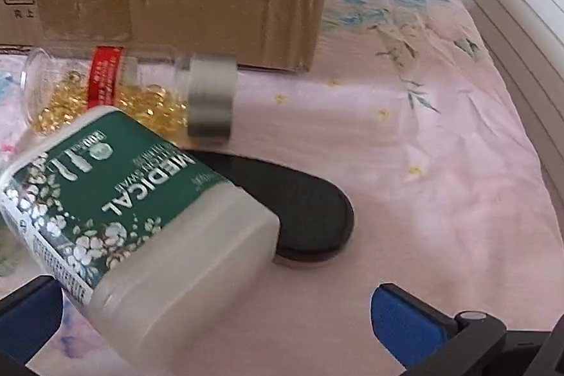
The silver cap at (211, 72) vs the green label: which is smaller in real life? The silver cap.
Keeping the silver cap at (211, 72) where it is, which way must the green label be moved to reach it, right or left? Right.
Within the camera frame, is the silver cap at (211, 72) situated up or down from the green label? Up.
